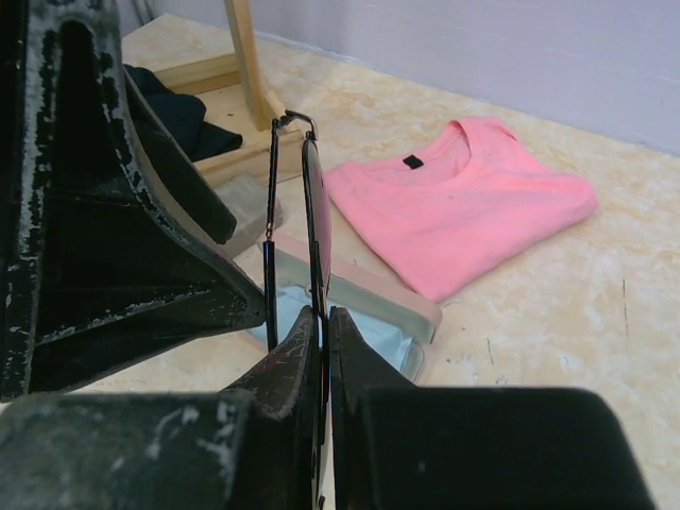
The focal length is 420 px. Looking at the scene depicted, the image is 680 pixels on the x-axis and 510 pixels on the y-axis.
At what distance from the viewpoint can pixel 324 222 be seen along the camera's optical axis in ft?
0.484

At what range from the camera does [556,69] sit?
20.70 inches

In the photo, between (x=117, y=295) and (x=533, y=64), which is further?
(x=533, y=64)

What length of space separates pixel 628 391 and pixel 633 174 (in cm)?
28.9

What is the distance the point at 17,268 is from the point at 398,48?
0.636 metres

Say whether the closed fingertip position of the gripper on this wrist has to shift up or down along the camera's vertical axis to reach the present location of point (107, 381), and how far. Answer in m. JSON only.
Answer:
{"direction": "down", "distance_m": 0.086}

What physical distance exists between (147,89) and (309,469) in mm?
569

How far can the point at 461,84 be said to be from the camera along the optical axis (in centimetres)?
60.1

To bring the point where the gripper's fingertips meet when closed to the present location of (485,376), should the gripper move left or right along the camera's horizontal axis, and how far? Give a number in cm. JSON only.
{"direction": "right", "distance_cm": 12.8}

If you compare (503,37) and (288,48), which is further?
(288,48)

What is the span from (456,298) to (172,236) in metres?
0.340

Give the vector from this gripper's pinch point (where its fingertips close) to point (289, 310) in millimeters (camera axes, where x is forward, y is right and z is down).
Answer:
(235, -43, 28)

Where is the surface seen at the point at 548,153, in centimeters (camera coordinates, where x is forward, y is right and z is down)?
(52.7, 26.6, -13.4)

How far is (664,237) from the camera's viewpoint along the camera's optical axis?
44.4 cm

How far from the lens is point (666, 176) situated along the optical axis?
50.0 centimetres

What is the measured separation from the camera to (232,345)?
37.3 centimetres

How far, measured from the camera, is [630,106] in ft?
1.684

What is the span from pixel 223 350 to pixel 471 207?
0.930 ft

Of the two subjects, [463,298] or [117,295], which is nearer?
[117,295]

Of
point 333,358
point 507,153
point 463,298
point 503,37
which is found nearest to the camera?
point 333,358

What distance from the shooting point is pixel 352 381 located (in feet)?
0.269

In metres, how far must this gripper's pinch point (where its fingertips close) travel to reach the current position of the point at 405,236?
0.284

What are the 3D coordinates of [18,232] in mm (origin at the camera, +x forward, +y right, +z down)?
(73, -57, -5)

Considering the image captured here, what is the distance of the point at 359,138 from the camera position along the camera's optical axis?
54.6 cm

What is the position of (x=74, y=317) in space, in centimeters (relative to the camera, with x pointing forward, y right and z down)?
(10.3, -6.6, 1.5)

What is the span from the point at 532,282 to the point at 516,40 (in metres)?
0.324

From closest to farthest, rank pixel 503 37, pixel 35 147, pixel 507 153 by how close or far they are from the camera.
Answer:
pixel 35 147 → pixel 507 153 → pixel 503 37
